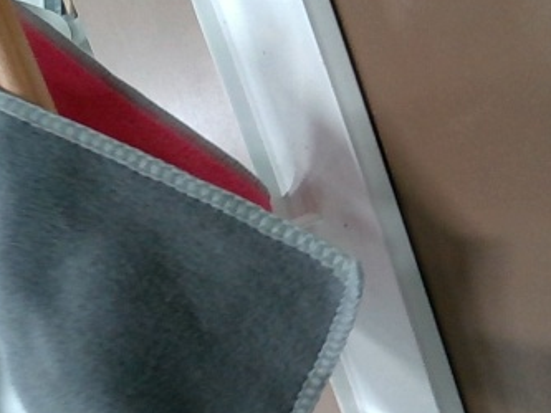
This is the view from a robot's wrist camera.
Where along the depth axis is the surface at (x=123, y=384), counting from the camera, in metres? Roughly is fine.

0.19 metres

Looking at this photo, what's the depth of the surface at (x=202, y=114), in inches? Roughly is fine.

15 inches

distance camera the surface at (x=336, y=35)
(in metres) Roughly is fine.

0.20 metres

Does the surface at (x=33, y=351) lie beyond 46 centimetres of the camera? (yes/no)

No

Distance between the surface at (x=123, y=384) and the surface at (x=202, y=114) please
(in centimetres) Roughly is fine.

21 centimetres

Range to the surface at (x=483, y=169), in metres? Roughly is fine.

0.17 metres

